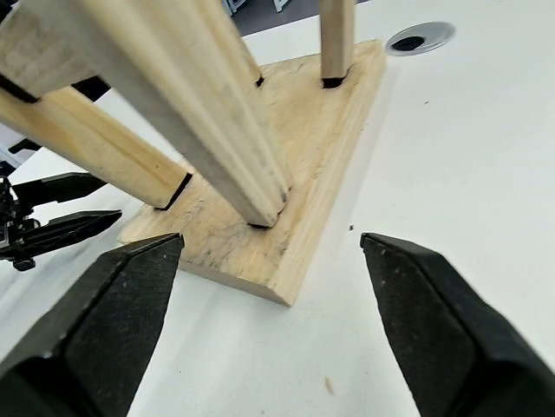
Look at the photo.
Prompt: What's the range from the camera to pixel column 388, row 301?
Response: approx. 8.1 cm

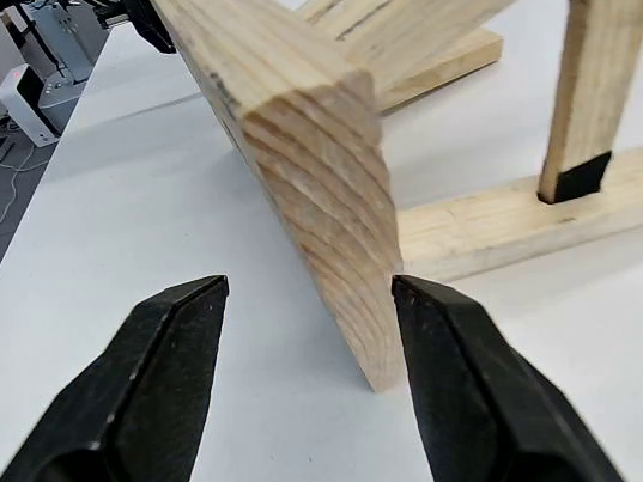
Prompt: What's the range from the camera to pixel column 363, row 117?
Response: approx. 7.7 cm

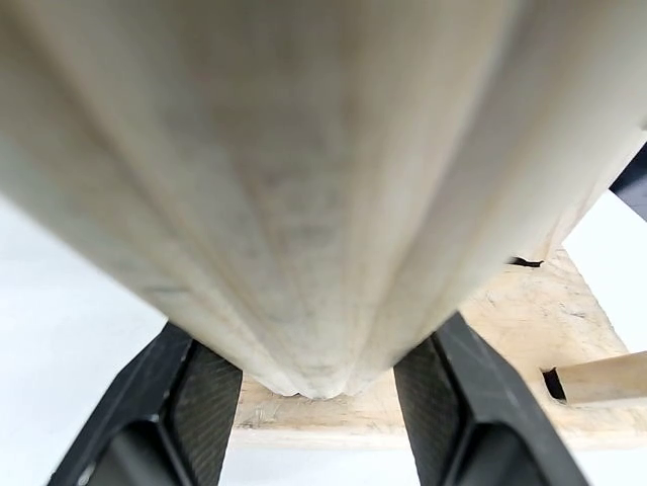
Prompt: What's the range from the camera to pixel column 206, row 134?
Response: approx. 3.5 cm

